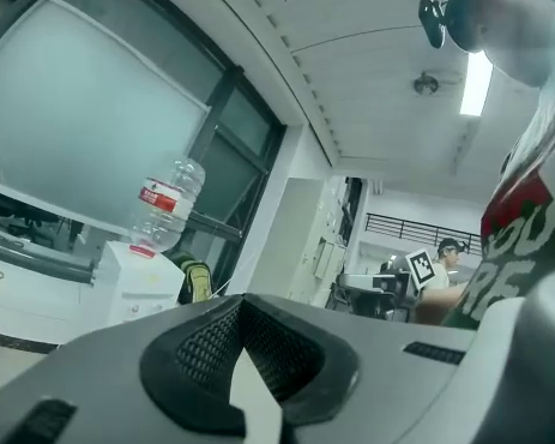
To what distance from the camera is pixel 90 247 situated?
81.2 centimetres

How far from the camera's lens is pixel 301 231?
5.503 feet

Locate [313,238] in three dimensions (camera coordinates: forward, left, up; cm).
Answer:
(172.1, -33.7, -15.1)

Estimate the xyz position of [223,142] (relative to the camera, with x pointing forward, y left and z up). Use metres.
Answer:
(1.507, 0.473, 0.733)

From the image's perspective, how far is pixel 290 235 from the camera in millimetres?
1710

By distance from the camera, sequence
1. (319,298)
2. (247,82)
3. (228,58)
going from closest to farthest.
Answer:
1. (228,58)
2. (247,82)
3. (319,298)

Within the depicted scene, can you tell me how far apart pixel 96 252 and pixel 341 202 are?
407.7 cm

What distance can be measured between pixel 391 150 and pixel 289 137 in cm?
150.8

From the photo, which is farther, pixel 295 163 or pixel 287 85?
pixel 295 163

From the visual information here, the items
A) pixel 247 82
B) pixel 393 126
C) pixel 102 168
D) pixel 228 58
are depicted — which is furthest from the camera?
pixel 393 126

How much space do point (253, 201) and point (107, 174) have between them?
55.11 inches

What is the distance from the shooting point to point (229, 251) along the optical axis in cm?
192.6

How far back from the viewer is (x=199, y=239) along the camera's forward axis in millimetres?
1700

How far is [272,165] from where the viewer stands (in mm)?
2058

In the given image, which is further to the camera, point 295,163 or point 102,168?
point 295,163

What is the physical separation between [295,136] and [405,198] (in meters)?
7.518

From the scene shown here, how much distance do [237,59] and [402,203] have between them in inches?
329.75

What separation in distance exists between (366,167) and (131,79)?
3.104 meters

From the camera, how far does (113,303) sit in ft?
1.491

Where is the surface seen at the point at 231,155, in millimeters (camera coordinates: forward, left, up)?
(1637, 425, 647)

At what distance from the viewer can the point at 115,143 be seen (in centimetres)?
80.5

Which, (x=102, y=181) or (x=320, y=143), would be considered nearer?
(x=102, y=181)

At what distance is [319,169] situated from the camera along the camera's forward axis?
2608 mm
